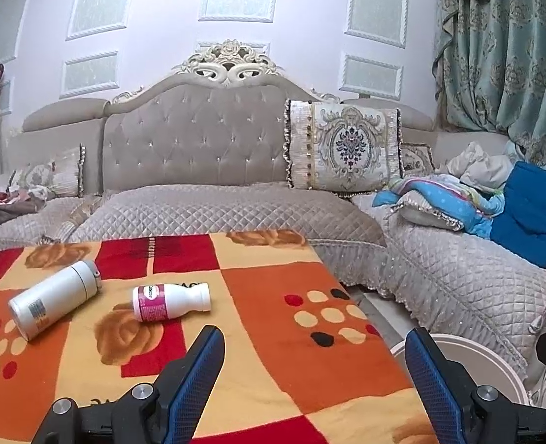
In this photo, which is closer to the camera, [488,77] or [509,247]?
[509,247]

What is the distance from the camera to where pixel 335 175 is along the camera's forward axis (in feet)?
5.357

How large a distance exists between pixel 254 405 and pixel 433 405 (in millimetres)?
238

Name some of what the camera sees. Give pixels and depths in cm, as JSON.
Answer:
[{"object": "grey quilted corner sofa", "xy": [230, 212], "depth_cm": 125.3}, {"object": "pink label", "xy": [151, 303], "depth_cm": 37.2}, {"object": "white cylinder bottle", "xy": [54, 299], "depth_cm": 35.1}, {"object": "checked blanket", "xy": [270, 379], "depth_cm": 30.1}]

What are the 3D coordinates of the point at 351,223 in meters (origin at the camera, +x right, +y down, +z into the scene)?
(0.344, 0.006, 1.302)

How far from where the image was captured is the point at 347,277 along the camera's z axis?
134.3cm

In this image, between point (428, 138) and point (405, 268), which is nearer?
point (405, 268)

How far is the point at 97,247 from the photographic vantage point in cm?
61.7

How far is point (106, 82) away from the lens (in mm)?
1661

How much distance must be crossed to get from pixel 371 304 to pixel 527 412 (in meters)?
1.329

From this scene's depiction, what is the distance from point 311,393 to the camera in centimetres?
28.1

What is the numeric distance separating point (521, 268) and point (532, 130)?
3.227 feet

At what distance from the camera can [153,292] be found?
380 millimetres

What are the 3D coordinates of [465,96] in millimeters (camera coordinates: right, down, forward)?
(1261, -909, 1639)

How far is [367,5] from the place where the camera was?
1752 mm

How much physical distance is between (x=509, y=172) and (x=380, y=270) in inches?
31.99

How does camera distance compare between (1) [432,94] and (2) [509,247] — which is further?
(1) [432,94]

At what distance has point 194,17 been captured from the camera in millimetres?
1637
